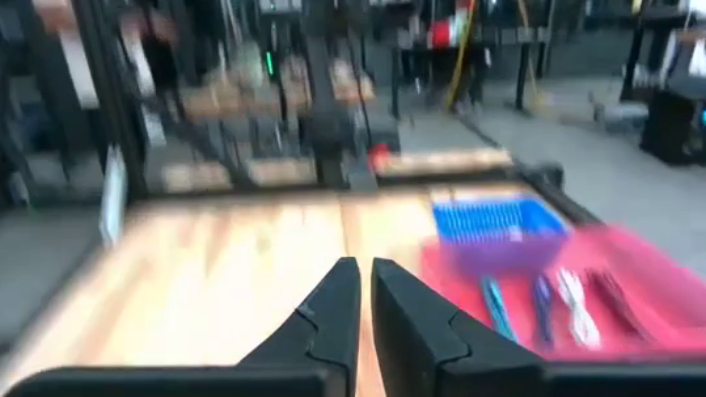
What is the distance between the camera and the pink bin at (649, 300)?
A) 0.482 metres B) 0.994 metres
A) 0.482 metres
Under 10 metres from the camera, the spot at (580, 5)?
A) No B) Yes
B) Yes
